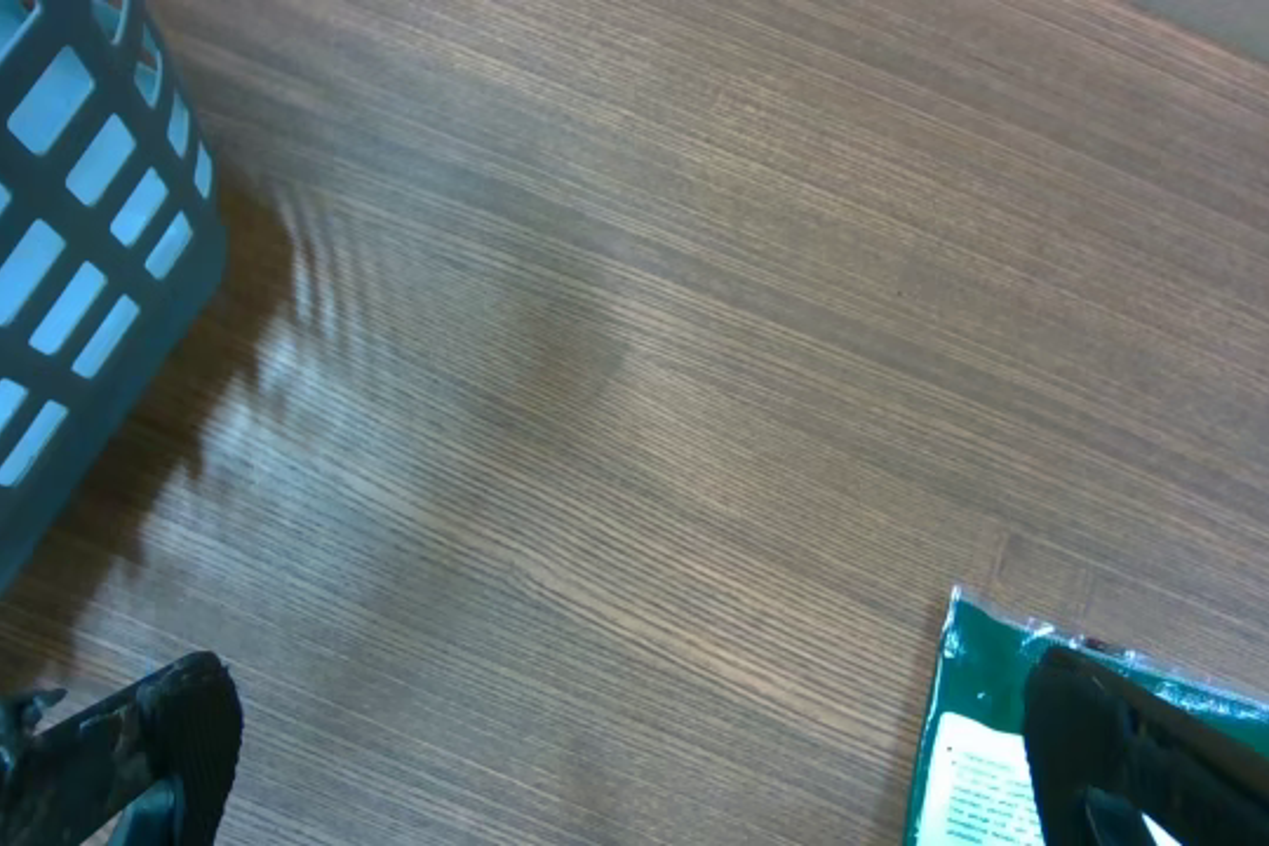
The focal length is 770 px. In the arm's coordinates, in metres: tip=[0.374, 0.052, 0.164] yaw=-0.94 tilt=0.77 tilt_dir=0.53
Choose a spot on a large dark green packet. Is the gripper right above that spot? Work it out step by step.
Large dark green packet: pixel (992, 645)
Going straight down, the gripper lands at: (580, 675)
Offset right in the picture ≈ 0.149 m
Offset up in the picture ≈ 0.010 m
Picture right, in the arm's axes = (cos(yaw), sin(yaw)) = (cos(-0.94), sin(-0.94)) = (0.590, -0.808)
Picture up, in the arm's axes = (-sin(yaw), cos(yaw)) = (0.808, 0.590)
Move = offset right × picture right + offset up × picture up = 0.149 × (0.590, -0.808) + 0.010 × (0.808, 0.590) = (0.096, -0.114) m
Target = tip + move = (0.374, 0.052) + (0.096, -0.114) = (0.470, -0.062) m
Length of the move = √(0.096² + (-0.114)²) = 0.149 m
Lined up (within 0.02 m)? 0.149 ≥ 0.02, so no
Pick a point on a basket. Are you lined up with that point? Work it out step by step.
Basket: pixel (52, 226)
Going straight down, the gripper lands at: (580, 675)
Offset right in the picture ≈ -0.137 m
Offset up in the picture ≈ 0.105 m
Picture right, in the arm's axes = (cos(yaw), sin(yaw)) = (cos(-0.94), sin(-0.94)) = (0.590, -0.808)
Picture up, in the arm's axes = (-sin(yaw), cos(yaw)) = (0.808, 0.590)
Move = offset right × picture right + offset up × picture up = -0.137 × (0.590, -0.808) + 0.105 × (0.808, 0.590) = (0.004, 0.173) m
Target = tip + move = (0.374, 0.052) + (0.004, 0.173) = (0.378, 0.225) m
Length of the move = √(0.004² + 0.173²) = 0.173 m
Lined up (within 0.02 m)? 0.173 ≥ 0.02, so no
